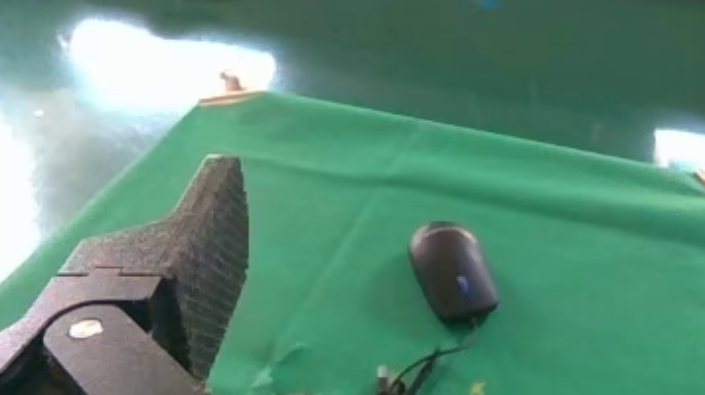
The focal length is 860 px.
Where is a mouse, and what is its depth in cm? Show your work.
Location: (449, 261)
Edges: (435, 222), (470, 321)
Size in pixels = sqrt((470 - 435)^2 + (321 - 222)^2) = 105 px
Physical size ≈ 8.9 cm
Distance from the camera = focal length * physical size / size in pixels = 860 * 8.9 / 105 = 72.9 cm
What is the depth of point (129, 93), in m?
2.025
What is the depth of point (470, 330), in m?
0.695
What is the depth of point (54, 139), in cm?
186.5
